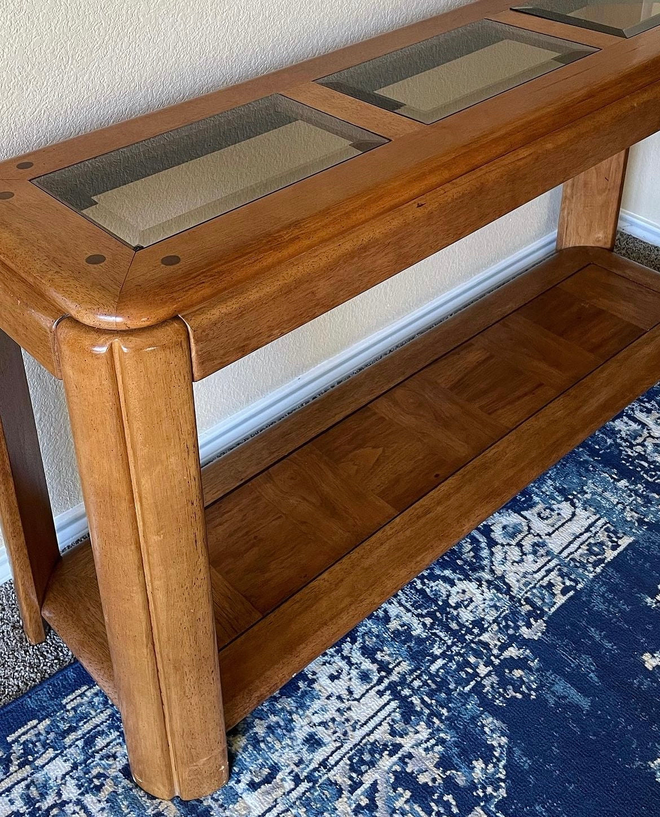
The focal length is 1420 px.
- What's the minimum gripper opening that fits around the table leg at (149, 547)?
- Around 0.4 ft across.
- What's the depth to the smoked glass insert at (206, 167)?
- It's roughly 5.2 ft from the lens.
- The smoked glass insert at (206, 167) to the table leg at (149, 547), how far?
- About 1.4 ft.
